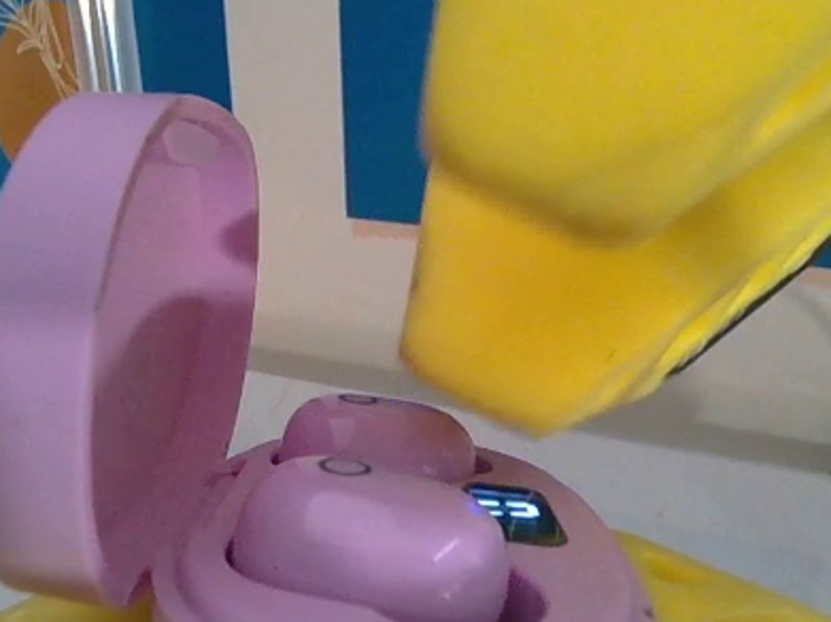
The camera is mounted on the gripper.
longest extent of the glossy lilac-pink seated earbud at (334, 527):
2.0 cm.
